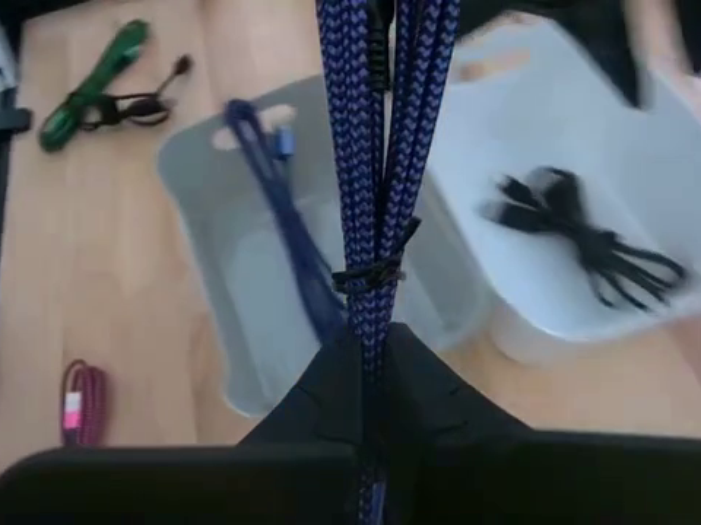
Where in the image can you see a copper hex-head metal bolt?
not found
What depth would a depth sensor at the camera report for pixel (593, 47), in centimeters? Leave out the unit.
21.6
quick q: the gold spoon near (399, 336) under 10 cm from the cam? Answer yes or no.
not in this picture
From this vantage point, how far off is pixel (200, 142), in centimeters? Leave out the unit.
30.6
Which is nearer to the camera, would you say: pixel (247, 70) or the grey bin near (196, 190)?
grey bin near (196, 190)
